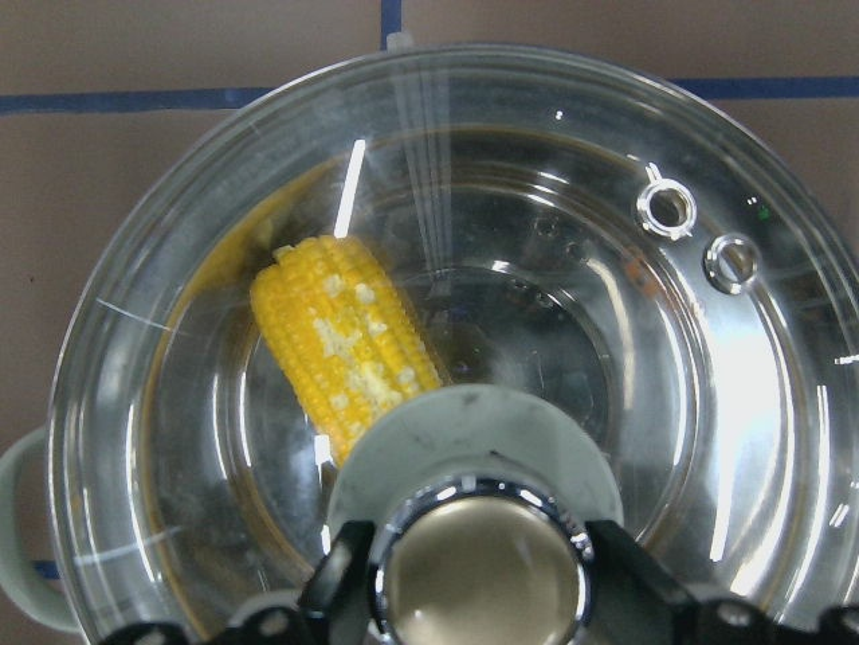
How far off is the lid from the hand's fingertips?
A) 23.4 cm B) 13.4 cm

B

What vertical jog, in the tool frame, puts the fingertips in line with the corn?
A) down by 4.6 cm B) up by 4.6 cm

B

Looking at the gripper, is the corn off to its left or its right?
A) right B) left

B

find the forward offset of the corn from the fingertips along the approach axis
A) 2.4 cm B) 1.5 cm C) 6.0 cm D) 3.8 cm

C

